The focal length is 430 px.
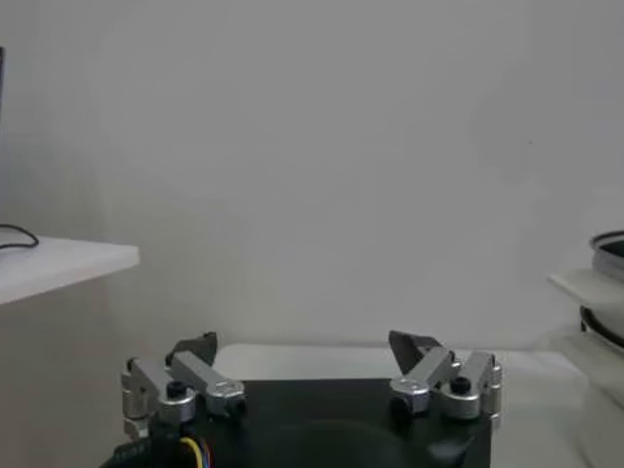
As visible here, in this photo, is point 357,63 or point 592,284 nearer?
point 592,284

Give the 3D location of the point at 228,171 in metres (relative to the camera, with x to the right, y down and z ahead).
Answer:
(-0.137, -0.102, 0.695)

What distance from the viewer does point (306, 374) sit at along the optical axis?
61.5 centimetres

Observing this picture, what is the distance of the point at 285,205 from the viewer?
696 millimetres

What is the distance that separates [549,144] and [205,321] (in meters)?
0.612

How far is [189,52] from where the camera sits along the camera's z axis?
2.199 ft

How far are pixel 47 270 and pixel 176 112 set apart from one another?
385 millimetres

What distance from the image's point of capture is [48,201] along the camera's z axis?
0.733 m

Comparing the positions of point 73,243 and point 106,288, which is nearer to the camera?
point 73,243

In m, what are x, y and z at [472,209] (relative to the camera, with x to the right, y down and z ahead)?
(0.243, -0.037, 0.671)

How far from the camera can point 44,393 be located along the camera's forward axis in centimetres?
79.6

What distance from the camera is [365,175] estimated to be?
26.64 inches

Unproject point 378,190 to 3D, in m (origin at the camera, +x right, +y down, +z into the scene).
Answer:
(0.102, -0.067, 0.679)

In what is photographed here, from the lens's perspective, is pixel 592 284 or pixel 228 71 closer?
pixel 592 284

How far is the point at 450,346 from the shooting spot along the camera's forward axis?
71.2 centimetres

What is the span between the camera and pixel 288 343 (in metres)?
0.734

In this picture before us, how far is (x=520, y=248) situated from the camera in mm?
675

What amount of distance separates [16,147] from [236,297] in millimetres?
474

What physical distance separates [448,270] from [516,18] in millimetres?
373

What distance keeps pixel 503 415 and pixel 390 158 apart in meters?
0.379

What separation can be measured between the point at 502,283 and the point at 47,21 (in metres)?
0.856

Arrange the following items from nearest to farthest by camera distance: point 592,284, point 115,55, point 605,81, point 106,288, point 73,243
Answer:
point 592,284, point 73,243, point 605,81, point 115,55, point 106,288

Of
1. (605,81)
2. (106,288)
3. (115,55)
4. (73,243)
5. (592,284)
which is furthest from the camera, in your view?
(106,288)
